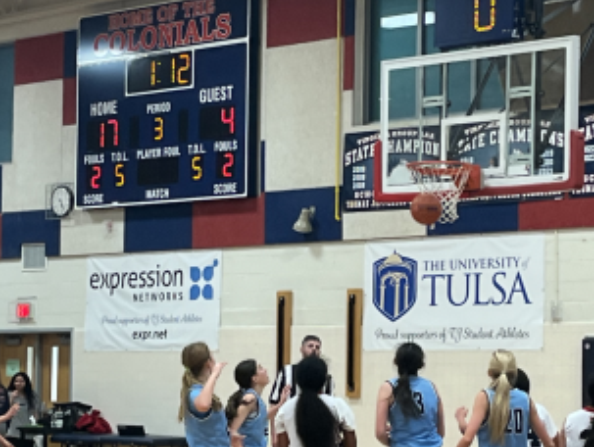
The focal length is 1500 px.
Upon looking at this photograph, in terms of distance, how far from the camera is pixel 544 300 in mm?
16613

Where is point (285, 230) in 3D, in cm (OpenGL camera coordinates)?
(-15, -9, -1899)

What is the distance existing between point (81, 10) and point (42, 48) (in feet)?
3.01

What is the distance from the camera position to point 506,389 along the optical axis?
9452 millimetres

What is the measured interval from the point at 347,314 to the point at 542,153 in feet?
19.9

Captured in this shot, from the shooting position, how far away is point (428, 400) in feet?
33.4

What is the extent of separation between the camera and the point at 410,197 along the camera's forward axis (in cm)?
1332

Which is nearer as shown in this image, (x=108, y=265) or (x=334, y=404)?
(x=334, y=404)

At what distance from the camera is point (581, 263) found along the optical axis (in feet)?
53.7

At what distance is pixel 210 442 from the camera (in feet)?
32.0

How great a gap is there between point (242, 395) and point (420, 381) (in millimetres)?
1235

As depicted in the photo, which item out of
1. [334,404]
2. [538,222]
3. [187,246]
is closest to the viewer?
[334,404]

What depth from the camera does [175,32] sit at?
2024cm

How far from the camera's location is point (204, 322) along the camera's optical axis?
19807mm

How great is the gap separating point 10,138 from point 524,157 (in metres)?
11.7

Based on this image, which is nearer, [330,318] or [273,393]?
[273,393]

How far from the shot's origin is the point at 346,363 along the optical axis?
60.0ft

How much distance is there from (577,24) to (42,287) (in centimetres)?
927

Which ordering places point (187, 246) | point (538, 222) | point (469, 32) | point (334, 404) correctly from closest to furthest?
1. point (334, 404)
2. point (469, 32)
3. point (538, 222)
4. point (187, 246)

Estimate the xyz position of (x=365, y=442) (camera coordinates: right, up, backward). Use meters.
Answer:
(0.83, -2.66, -18.09)

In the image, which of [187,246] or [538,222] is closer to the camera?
[538,222]

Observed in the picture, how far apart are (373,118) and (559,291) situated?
343cm

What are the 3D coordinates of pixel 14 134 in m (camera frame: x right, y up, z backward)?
(-4.16, 1.31, -22.17)
